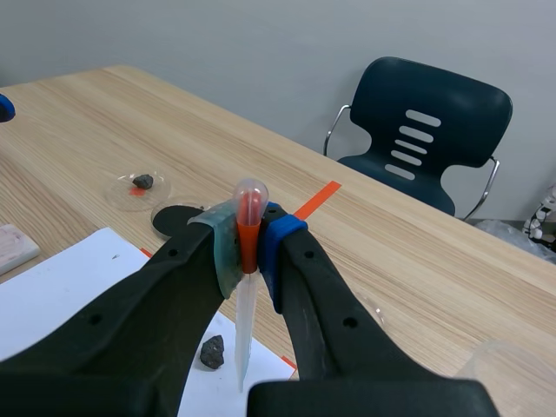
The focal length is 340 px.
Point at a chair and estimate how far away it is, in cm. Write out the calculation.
Location: (423, 130)
Endpoints: (354, 95), (488, 158)
Size in the image = sqrt((488 - 354)^2 + (158 - 95)^2) = 148 px
Real size ≈ 45.2 cm
Distance = focal length * real size / size in the image = 340 * 45.2 / 148 = 103.8 cm
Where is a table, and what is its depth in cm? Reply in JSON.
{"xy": [417, 252], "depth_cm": 49.4}
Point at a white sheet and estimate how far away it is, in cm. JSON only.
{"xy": [78, 295], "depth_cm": 36.4}
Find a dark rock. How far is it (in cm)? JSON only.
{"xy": [212, 351], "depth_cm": 32.2}
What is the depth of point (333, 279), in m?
0.08
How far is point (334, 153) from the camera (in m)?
1.36
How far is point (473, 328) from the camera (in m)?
0.41
